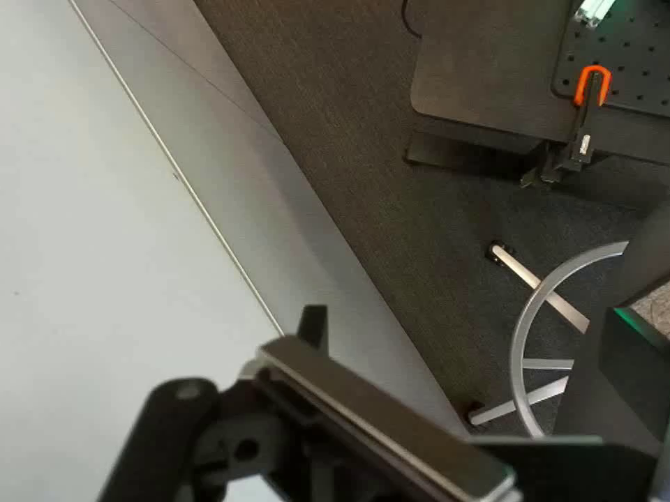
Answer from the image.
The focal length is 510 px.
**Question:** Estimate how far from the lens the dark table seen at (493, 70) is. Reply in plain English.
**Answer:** The camera is separated from the dark table seen at (493, 70) by 54.9 centimeters.

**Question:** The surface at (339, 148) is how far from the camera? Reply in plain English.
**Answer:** In this image, the depth of the surface at (339, 148) is roughly 131.4 centimeters.

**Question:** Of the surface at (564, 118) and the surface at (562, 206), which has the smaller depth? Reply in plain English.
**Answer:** Between the surface at (564, 118) and the surface at (562, 206), the one closer to the camera is the surface at (564, 118).

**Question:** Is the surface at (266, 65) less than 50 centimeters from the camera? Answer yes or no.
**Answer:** No

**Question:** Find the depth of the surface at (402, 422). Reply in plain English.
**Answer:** The distance between the lens and the surface at (402, 422) is 8.8 centimeters.

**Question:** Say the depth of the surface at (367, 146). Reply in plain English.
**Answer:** Measured from the camera, the surface at (367, 146) is 130.2 centimeters away.

